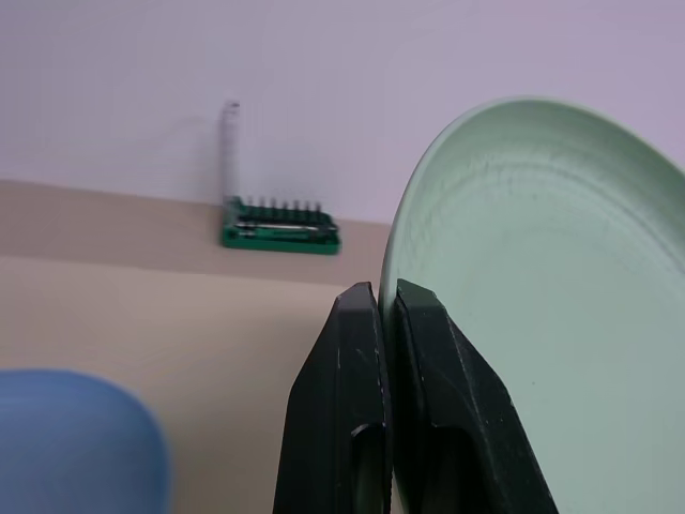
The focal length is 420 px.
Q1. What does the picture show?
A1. A black gripper holds a pale green plate or shallow dish by its rim above a light tabletop, with a blue rounded object at the lower left and a green case of small bits near the wall.

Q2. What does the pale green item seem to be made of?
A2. Probably plastic

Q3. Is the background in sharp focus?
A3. No, the background is somewhat blurry.

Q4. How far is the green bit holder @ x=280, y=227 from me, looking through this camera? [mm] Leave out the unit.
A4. 564

